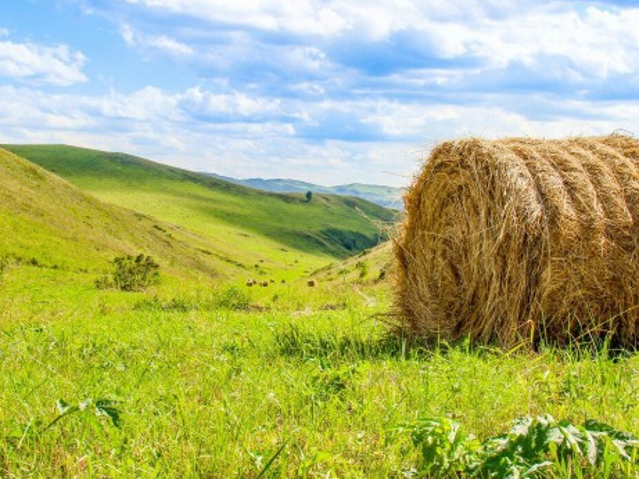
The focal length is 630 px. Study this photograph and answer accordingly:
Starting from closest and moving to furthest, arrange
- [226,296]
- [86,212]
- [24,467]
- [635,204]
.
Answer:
[24,467] → [635,204] → [226,296] → [86,212]

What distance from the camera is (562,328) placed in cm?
795

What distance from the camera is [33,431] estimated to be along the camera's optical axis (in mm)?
3836

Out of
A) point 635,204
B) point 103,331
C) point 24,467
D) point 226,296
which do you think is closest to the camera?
point 24,467

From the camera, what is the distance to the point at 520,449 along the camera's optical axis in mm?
3433

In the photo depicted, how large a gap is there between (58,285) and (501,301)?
3301 centimetres

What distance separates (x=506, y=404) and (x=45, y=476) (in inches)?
120

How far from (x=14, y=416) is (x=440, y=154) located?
6.85 meters

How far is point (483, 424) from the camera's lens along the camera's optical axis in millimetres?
4202

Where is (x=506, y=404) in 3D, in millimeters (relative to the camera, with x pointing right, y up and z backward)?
(1360, -1203, -4510)

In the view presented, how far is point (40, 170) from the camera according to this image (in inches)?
3048

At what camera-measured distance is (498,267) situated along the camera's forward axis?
809 cm

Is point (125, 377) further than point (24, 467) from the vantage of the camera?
Yes

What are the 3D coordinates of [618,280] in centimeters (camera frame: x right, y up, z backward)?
(392, -54, -811)

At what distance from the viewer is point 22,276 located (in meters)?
38.4

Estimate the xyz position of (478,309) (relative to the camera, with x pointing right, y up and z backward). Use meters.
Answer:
(2.15, -0.95, -8.41)

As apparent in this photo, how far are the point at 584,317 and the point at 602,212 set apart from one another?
1379mm

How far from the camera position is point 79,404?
3.92 m

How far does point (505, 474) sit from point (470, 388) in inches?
64.7

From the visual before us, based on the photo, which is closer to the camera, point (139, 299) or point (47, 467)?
point (47, 467)

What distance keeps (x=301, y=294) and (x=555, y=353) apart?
59.6 feet

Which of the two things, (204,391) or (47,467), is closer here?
(47,467)

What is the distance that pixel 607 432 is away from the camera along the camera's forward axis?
11.4 feet
